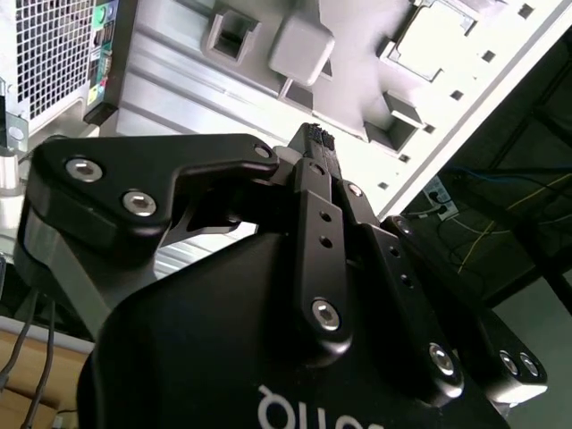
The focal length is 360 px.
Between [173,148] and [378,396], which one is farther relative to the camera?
[173,148]

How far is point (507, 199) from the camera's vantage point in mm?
1371

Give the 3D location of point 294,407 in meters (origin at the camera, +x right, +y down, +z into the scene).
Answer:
(0.002, 0.033, 0.060)

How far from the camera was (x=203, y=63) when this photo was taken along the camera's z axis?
1.081 ft

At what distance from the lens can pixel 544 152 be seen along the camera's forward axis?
4.031 feet

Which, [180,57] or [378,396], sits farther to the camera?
[180,57]

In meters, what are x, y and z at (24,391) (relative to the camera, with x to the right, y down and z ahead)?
(-0.772, 0.529, 1.042)

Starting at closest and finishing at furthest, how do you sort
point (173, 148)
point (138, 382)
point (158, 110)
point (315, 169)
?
point (138, 382), point (173, 148), point (315, 169), point (158, 110)

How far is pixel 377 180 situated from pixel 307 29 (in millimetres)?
253

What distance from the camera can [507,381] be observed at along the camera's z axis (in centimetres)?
8.8

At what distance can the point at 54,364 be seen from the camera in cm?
101.2

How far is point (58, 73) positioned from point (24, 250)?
217 mm

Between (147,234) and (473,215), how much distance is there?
157.2 centimetres

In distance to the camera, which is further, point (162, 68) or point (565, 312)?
point (565, 312)

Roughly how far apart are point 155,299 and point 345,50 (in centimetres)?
30.4

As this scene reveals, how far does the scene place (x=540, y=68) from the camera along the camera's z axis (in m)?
1.063

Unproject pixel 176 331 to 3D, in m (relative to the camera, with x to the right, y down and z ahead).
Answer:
(-0.019, 0.020, 0.061)

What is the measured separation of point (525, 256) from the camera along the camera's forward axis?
1.553 metres

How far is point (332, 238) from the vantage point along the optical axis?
0.095 m

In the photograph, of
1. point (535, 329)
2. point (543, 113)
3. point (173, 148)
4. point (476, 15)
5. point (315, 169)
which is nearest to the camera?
point (173, 148)

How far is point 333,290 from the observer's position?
78 mm

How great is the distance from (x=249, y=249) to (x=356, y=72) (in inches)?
11.12

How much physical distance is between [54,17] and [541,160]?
1482mm
